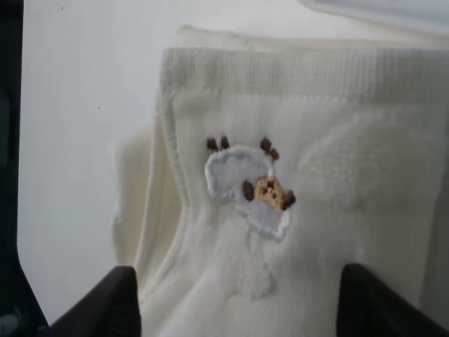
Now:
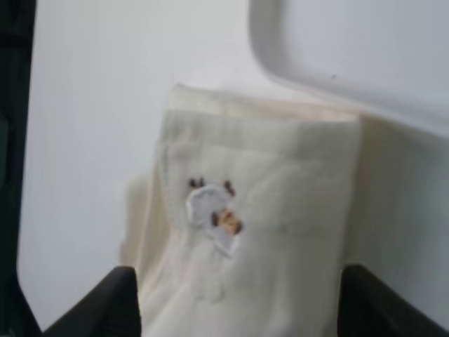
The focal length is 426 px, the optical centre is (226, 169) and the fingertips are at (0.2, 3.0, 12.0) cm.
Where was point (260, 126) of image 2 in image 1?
[314, 61]
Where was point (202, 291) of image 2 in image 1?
[236, 283]
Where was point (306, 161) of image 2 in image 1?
[392, 107]
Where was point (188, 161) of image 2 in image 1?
[203, 116]
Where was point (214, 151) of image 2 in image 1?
[241, 100]
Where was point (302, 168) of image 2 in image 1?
[387, 118]
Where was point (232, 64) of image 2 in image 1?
out of view
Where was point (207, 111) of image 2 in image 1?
[226, 49]
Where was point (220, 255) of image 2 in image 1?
[260, 237]
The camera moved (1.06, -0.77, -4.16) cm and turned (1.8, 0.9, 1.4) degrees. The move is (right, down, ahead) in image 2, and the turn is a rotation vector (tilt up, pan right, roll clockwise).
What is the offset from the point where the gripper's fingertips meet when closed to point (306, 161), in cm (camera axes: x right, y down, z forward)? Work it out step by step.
Same point in image 1: (392, 107)
Lens distortion: small
Corrected for the turn = (392, 107) rotated by (-1.8, -0.9, -1.4) degrees = (382, 117)
Shift in x = 382 - 306 = 76 px
Pixels from centre = 382 - 226 = 156 px
Depth = (focal length * move right - pixels from centre * move ahead) / shift = (426 * 1.06 - 156 * (-4.16)) / 76 = (451.56 - (-648.96)) / 76 = 1100.52 / 76 = 14.5 cm
Right of the camera = (x - centre x) * depth / focal length = (306 - 226) * 14.5 / 426 = 2.7 cm
Down from the camera = (y - centre y) * depth / focal length = (161 - 169) * 14.5 / 426 = -0.3 cm
From the fingertips = (right, down, depth) - fingertips = (2.7, -0.3, 14.5) - (0.2, 3.0, 12.0) = (2.5, -3.3, 2.5) cm
Would the fingertips close on that exact spot? no
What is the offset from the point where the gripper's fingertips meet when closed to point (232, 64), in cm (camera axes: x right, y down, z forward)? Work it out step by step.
Same point in image 1: out of view, so can't triangulate
Depth by eye ≈ 21.8 cm
Right of the camera = (x - centre x) * depth / focal length = (232 - 226) * 21.8 / 426 = 0.3 cm
Down from the camera = (y - centre y) * depth / focal length = (64 - 169) * 21.8 / 426 = -5.4 cm
From the fingertips = (right, down, depth) - fingertips = (0.3, -5.4, 21.8) - (0.2, 3.0, 12.0) = (0.1, -8.4, 9.8) cm
Would the fingertips close on that exact spot? no
